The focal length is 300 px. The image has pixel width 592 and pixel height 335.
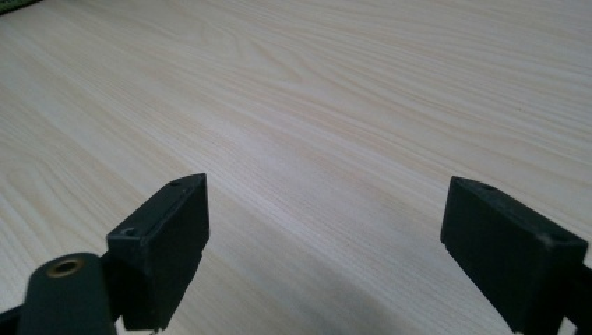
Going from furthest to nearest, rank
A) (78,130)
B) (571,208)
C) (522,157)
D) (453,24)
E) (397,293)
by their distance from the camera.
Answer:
(453,24) → (78,130) → (522,157) → (571,208) → (397,293)

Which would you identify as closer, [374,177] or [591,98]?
[374,177]

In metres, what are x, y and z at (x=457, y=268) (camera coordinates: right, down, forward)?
(0.075, 0.047, 0.139)

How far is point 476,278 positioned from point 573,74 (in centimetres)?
22.7

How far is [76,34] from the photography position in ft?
0.89

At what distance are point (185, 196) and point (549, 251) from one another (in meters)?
0.09

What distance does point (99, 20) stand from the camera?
285 millimetres

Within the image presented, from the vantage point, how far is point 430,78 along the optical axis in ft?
0.73

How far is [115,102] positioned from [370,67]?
190mm

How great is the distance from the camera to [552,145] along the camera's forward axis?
0.596 ft

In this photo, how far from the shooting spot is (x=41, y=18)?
11.41 inches

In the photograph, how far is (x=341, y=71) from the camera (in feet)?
0.76

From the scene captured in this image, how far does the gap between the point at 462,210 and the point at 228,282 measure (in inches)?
4.04

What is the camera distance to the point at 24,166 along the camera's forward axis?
18.2cm

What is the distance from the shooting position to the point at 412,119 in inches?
7.85

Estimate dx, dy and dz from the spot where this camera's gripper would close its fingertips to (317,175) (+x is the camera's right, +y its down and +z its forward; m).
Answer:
(0.004, -0.002, 0.062)

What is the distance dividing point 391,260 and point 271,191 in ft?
0.23

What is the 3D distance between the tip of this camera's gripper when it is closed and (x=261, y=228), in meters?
0.06

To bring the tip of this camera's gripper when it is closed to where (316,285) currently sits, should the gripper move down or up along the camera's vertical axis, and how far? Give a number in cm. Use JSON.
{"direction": "down", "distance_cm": 4.7}

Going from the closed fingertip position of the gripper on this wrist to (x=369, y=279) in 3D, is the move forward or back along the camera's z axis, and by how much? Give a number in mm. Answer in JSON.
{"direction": "forward", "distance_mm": 26}

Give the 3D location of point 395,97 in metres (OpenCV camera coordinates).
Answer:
(0.070, -0.049, 0.213)

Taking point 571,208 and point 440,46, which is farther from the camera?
point 440,46

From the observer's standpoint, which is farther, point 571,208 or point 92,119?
point 92,119

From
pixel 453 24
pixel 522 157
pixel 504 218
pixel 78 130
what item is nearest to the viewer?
pixel 504 218

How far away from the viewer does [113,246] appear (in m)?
0.06

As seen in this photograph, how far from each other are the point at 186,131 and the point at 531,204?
0.20m

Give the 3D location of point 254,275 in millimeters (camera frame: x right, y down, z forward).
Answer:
(-19, 50, 141)
